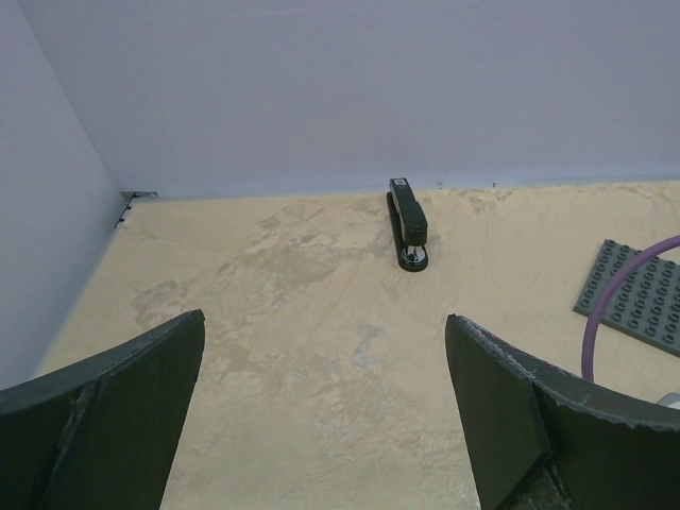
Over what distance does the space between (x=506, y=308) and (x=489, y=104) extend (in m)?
0.289

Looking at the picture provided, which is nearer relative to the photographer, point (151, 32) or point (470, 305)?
point (470, 305)

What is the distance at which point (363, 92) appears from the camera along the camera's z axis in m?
0.557

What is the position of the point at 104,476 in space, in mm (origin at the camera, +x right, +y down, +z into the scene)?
(-51, 46, 87)

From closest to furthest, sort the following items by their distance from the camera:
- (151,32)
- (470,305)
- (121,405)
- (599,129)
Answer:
(121,405) → (470,305) → (151,32) → (599,129)

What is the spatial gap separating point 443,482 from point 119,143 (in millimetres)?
610

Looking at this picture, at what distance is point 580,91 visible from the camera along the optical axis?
0.553 metres

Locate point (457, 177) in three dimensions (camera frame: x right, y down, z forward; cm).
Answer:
(17.2, -12.5, 64.4)

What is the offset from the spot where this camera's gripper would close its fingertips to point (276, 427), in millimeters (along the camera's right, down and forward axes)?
(-56, 131, 230)

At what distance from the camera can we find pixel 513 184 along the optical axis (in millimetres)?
627

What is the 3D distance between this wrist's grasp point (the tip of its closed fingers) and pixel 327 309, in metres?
0.324

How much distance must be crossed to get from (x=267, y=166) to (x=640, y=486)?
24.62 inches

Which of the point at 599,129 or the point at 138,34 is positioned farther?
the point at 599,129

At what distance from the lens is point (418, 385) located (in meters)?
0.400

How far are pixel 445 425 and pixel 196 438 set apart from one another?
227 millimetres

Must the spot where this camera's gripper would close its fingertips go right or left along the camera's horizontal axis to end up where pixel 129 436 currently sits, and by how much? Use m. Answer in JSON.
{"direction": "left", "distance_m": 0.043}

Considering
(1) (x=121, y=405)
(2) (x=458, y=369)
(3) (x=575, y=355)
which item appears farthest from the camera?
(3) (x=575, y=355)

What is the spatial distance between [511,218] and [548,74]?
7.55 inches

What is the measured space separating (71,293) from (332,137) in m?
0.409

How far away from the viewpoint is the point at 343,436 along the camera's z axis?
369 millimetres

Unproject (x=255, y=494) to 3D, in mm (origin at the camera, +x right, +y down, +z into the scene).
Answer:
(-75, 195, 339)

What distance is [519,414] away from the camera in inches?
3.48

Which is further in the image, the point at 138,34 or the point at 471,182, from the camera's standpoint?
the point at 471,182

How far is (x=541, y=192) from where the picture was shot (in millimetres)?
596

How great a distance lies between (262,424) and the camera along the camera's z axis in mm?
380

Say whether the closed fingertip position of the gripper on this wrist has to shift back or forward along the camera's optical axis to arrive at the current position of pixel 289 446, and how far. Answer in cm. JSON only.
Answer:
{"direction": "forward", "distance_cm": 21.7}

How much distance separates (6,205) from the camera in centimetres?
45.0
